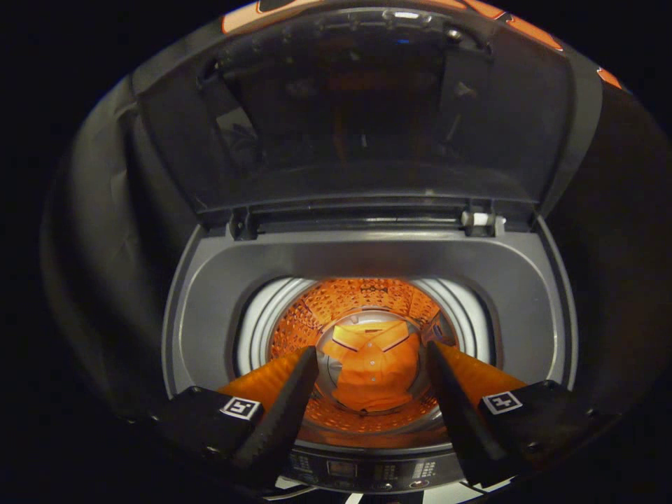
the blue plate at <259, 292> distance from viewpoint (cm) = No blue plate in this image
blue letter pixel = No blue letter in view
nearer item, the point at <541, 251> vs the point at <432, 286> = point at <541, 251>
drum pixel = <336, 301>
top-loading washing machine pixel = <210, 309>
